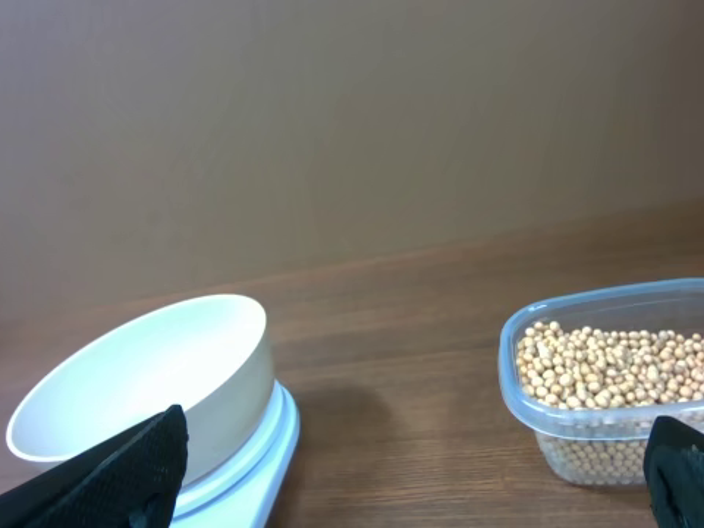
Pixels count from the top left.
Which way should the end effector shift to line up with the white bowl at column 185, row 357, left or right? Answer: left
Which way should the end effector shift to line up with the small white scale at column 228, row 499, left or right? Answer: left
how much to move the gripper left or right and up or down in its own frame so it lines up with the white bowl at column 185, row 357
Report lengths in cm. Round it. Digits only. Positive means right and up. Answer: -20, -16
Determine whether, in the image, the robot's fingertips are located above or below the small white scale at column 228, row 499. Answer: above
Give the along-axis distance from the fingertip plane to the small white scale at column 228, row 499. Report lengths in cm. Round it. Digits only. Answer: 14
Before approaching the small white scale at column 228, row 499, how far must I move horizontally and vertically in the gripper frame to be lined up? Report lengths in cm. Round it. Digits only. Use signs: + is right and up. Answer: -12, -19
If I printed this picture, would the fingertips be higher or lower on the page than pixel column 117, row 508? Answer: higher
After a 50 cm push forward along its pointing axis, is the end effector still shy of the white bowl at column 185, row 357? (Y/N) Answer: N
